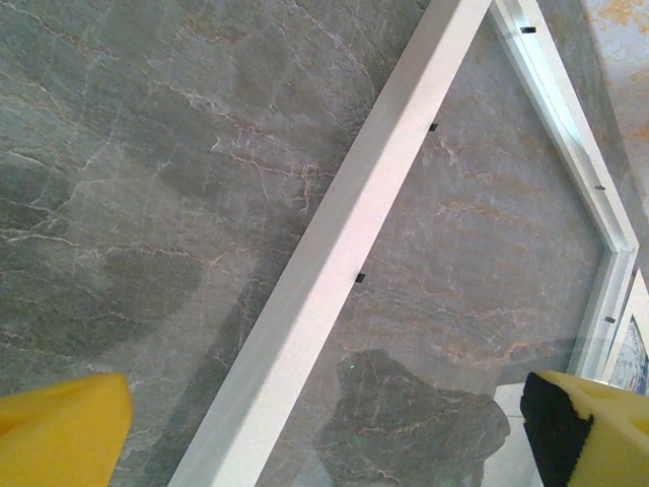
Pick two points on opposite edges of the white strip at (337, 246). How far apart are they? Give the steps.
Actual size: about 2.9 cm
Opposite edges: (307, 230), (363, 260)
Size in the image = sqrt((363 - 307)^2 + (260 - 230)^2) = 64 px
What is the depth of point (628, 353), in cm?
48.0
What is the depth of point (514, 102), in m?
0.280
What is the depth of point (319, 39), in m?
0.178
